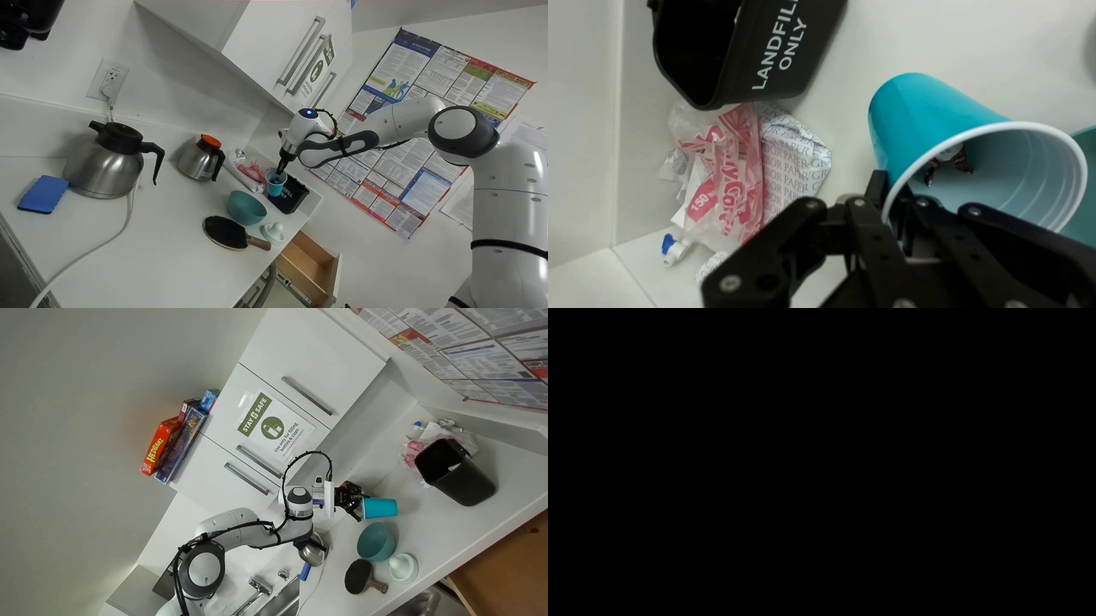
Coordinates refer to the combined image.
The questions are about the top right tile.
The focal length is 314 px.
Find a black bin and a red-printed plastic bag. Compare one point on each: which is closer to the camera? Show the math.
Black bin: pixel (779, 52), depth ≈ 34.6 cm
Red-printed plastic bag: pixel (724, 183), depth ≈ 44.2 cm
Comparison: 34.6 < 44.2
Closer to the camera: black bin
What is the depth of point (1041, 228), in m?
0.107
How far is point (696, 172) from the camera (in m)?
0.494
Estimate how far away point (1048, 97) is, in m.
0.293
